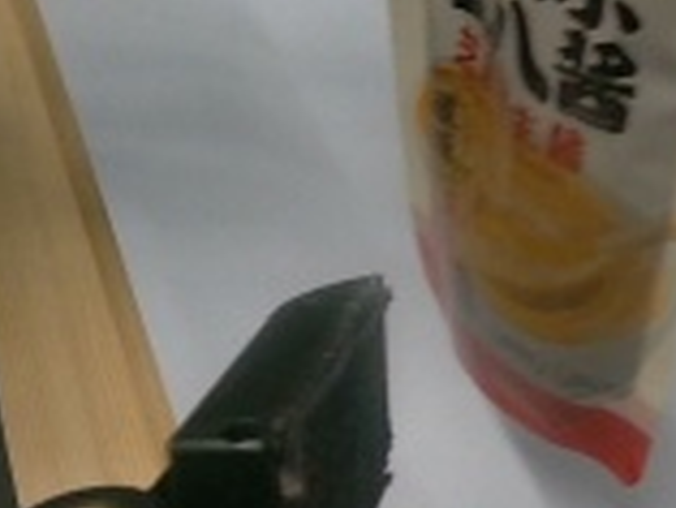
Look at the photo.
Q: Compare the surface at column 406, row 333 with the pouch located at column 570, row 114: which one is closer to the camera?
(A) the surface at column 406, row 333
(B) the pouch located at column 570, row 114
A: (B)
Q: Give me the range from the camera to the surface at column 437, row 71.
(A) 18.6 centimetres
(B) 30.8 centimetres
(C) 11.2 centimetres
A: (A)
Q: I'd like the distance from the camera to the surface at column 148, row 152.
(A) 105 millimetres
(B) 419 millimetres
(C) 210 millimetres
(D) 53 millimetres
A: (B)
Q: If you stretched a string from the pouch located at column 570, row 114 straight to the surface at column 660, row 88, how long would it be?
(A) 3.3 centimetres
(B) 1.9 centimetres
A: (B)
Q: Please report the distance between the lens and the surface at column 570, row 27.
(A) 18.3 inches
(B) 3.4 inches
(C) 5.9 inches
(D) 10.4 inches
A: (C)
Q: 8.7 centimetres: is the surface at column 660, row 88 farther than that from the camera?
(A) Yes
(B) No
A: (A)
